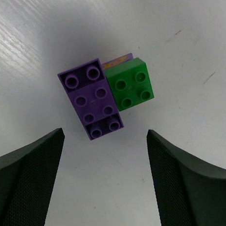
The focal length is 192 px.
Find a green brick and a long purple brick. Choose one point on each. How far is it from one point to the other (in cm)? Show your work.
Green brick: pixel (130, 84), depth ≈ 14.8 cm
Long purple brick: pixel (91, 99), depth ≈ 14.6 cm
Gap across the image ≈ 3.2 cm
Depth gap = 14.8 - 14.6 = 0.2 cm
Distance = sqrt(gap across the image^2 + depth gap^2) = sqrt(3.2^2 + 0.2^2) = 3.2 cm
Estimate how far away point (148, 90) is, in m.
0.150
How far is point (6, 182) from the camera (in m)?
0.072
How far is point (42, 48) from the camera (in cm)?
15.8
